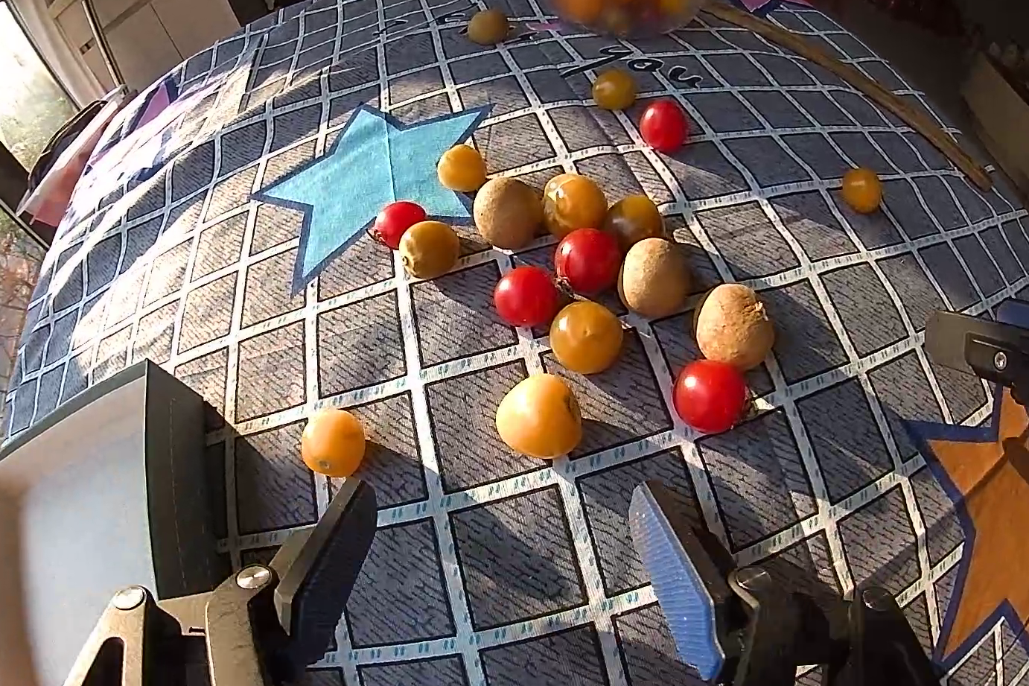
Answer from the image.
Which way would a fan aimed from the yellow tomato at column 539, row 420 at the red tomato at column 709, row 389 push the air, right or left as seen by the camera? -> right
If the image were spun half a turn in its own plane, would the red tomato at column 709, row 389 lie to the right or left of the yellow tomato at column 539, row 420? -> left
